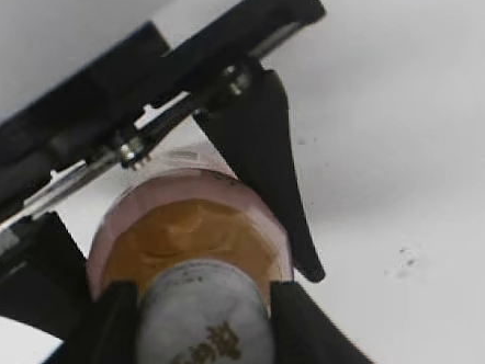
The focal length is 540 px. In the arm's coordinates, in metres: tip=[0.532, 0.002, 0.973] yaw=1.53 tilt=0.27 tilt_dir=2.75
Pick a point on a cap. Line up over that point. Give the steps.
Cap: at (205, 343)
Where the gripper would land: (206, 324)
Gap right in the image ≈ -0.001 m
Gap up in the image ≈ 0.003 m
Image right, in the arm's axes = (cos(yaw), sin(yaw)) = (cos(1.53), sin(1.53)) = (0.041, 0.999)
Image up, in the arm's axes = (-sin(yaw), cos(yaw)) = (-0.999, 0.041)
Move = gap right · image right + gap up · image up = -0.001 · (0.041, 0.999) + 0.003 · (-0.999, 0.041) = (-0.003, -0.001) m
New position = tip + move = (0.532, 0.002) + (-0.003, -0.001) = (0.529, 0.001) m
Distance to move = √((-0.003)² + (-0.001)²) = 0.003 m
Lined up before the move (within 0.02 m)? 0.003 < 0.02, so yes
